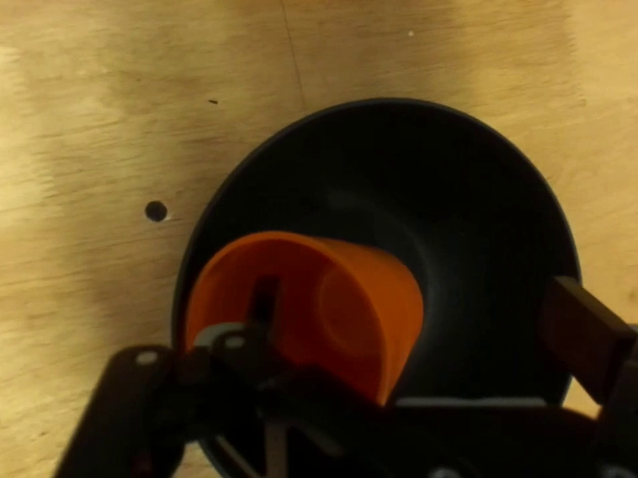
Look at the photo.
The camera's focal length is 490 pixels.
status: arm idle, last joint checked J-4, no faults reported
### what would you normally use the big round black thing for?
it's a bowl, normally used for holding or serving food.

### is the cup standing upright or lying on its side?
lying on its side

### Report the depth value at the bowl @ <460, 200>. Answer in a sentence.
The camera is separated from the bowl @ <460, 200> by 0.234m.

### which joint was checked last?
the last joint checked was J-4.

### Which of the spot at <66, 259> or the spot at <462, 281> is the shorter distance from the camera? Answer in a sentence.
In the depth comparison of the spot at <66, 259> and the spot at <462, 281>, the closer one is the spot at <66, 259>.

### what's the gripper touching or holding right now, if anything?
one of its fingers reaches into the orange cup, but it's hard to tell if it's gripping it.

